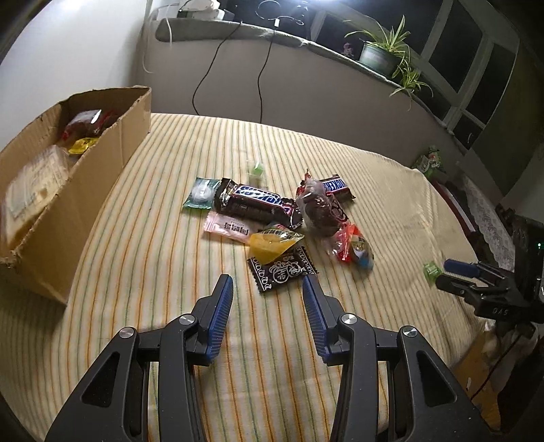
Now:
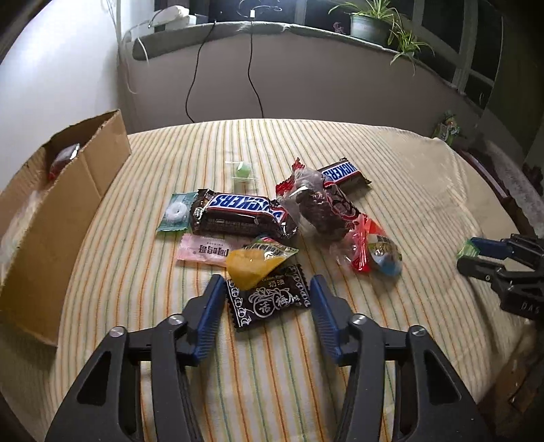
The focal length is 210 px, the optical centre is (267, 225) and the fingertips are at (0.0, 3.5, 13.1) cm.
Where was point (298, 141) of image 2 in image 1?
[300, 153]
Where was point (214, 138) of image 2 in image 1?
[229, 135]
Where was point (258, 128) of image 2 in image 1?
[267, 134]
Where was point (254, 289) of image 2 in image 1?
[272, 263]
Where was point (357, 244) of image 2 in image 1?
[342, 242]
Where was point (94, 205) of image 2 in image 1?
[117, 172]
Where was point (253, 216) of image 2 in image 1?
[270, 207]
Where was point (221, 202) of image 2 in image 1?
[245, 192]
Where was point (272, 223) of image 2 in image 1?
[284, 215]
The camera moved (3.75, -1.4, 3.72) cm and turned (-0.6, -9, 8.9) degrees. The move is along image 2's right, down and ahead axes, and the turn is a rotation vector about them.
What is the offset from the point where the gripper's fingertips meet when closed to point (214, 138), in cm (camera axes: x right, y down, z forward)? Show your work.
In image 1: (229, 135)
Lens distortion: small
With the camera's turn undone = (229, 135) rotated by (0.6, 9, -8.9) degrees = (249, 139)
Parallax in x = 249 - 214 = 35 px
Pixels from centre = 249 - 267 = -18 px
Depth = (focal length * move right - pixels from centre * move ahead) / parallax = (210 * 3.75 - (-18) * 3.72) / 35 = (787.5 - (-66.96)) / 35 = 854.46 / 35 = 24.4 cm
Right of the camera: about -6.8 cm
Down from the camera: about -11.0 cm
From the fingertips = (right, down, depth) - fingertips = (-6.8, -11.0, 24.4) - (0.0, 3.5, 13.1) = (-6.8, -14.5, 11.3) cm
Would closing now pinch that exact spot? no
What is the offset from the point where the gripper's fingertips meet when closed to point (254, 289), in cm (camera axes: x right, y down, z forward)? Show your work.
In image 1: (272, 263)
Lens distortion: small
With the camera's turn undone = (272, 263) rotated by (0.6, 9, -8.9) degrees = (311, 258)
Parallax in x = 311 - 254 = 57 px
Pixels from centre = 311 - 267 = 44 px
Depth = (focal length * move right - pixels from centre * move ahead) / parallax = (210 * 3.75 - 44 * 3.72) / 57 = (787.5 - 163.68) / 57 = 623.82 / 57 = 10.9 cm
Right of the camera: about -0.7 cm
Down from the camera: about 3.5 cm
From the fingertips = (right, down, depth) - fingertips = (-0.7, 3.5, 10.9) - (0.0, 3.5, 13.1) = (-0.7, 0.0, -2.2) cm
Would closing now pinch that exact spot? yes
